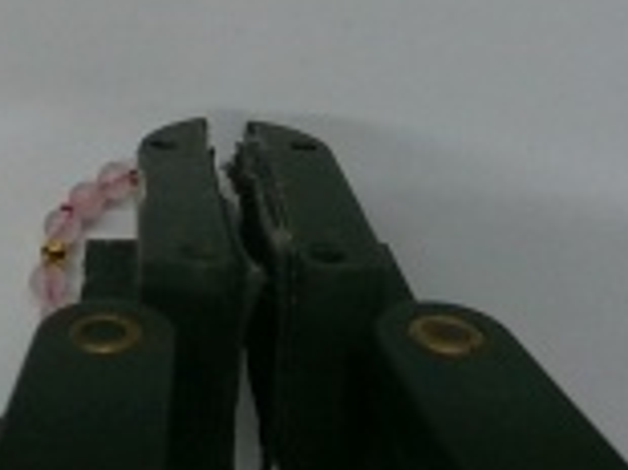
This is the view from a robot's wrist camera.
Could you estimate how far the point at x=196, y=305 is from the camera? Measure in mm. 70
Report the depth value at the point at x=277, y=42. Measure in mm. 117
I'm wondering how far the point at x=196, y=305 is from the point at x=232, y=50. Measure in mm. 56
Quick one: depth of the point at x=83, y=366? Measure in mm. 59
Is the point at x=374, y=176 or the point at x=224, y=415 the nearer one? point at x=224, y=415
